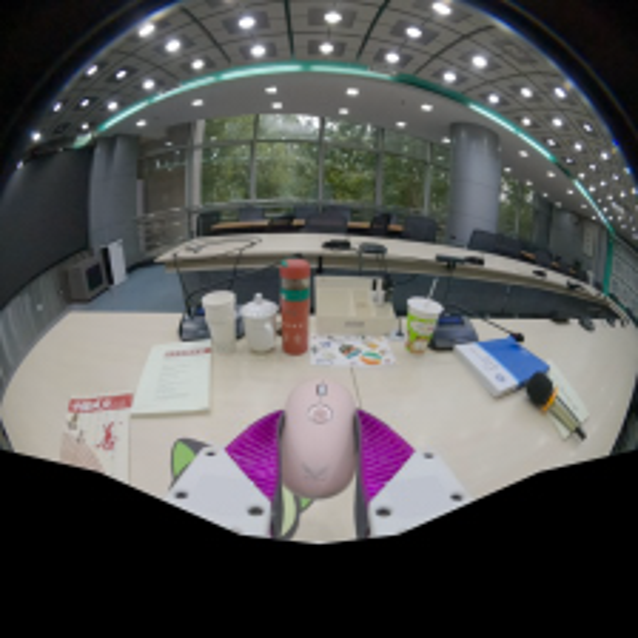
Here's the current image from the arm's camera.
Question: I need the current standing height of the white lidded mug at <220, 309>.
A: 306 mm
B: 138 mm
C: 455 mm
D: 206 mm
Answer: B

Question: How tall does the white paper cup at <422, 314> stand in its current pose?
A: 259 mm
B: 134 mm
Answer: B

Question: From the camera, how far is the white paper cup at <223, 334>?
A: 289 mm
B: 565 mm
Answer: B

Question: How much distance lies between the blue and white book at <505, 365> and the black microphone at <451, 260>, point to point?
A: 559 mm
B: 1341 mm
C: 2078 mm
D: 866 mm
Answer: B

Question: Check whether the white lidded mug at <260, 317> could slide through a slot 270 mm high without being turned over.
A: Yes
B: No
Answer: A

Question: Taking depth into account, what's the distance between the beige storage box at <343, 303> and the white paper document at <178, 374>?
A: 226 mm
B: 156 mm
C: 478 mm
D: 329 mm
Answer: C

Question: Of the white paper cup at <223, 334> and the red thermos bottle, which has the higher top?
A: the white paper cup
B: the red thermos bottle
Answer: B

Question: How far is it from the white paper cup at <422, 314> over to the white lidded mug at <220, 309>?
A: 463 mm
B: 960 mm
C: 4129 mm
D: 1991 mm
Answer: A

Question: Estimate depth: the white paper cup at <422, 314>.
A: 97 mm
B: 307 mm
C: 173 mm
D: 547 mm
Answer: D

